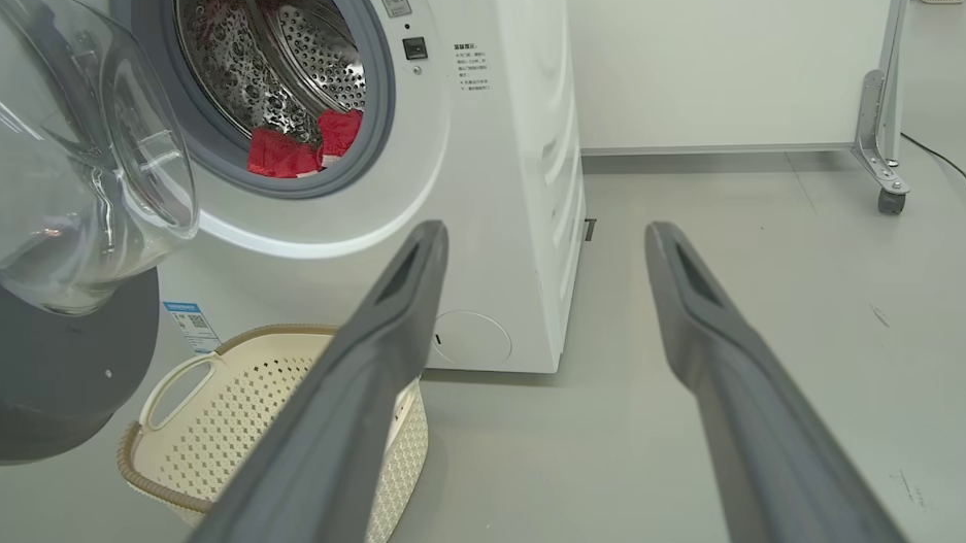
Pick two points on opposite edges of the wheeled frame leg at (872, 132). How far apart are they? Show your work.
Actual span: about 24.8 cm
Opposite edges: (863, 87), (889, 213)
Span in the image = sqrt((889 - 863)^2 + (213 - 87)^2) = 129 px
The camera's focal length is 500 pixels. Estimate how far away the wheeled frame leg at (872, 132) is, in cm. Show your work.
Distance = focal length * actual span / span in the image = 500 * 24.8 / 129 = 96.1 cm
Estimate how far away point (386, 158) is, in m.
0.558
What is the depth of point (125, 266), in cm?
39.6
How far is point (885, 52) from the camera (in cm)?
90.2
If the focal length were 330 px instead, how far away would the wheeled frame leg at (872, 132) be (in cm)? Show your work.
Distance = focal length * actual span / span in the image = 330 * 24.8 / 129 = 63.4 cm
